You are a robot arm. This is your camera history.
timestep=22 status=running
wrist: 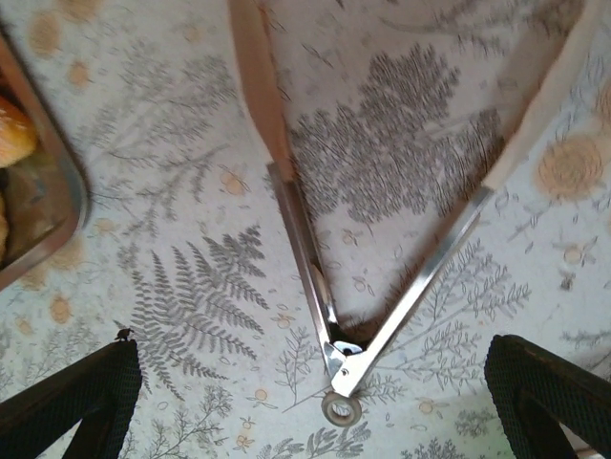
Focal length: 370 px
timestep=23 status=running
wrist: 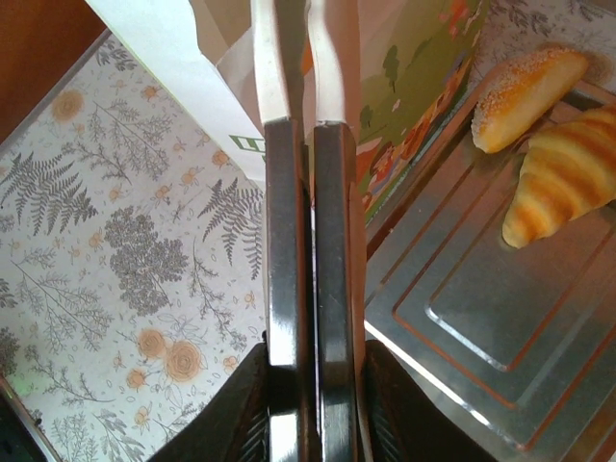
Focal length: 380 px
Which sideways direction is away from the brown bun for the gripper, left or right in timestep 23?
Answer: left
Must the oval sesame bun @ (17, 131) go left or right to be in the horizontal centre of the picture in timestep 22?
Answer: right
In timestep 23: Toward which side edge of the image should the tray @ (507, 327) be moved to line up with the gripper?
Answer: left
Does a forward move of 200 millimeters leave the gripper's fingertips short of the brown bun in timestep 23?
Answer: yes
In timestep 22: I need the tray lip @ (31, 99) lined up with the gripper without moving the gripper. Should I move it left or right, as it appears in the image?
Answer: right
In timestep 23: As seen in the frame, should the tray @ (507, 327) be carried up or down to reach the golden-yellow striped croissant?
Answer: up
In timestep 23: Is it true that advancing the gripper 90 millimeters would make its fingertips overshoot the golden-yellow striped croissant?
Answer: no
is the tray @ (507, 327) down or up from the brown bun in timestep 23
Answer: down
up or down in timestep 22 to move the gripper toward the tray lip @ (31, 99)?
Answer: up
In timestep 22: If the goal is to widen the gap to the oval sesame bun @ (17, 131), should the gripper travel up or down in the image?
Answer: down
